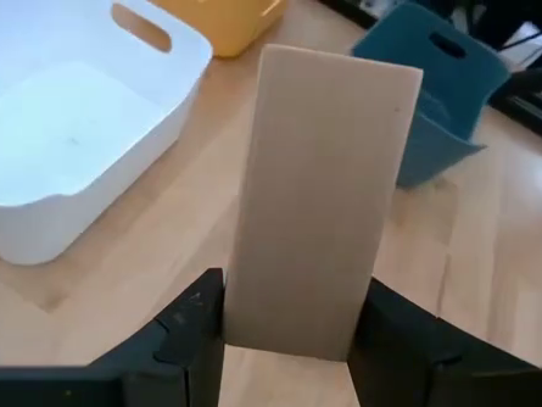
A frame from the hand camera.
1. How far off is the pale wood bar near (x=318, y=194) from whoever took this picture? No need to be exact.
8 centimeters.
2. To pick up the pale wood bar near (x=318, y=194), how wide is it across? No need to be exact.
It measures about 3 centimeters.
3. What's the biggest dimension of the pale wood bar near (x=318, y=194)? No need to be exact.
It comes to about 6 centimeters.
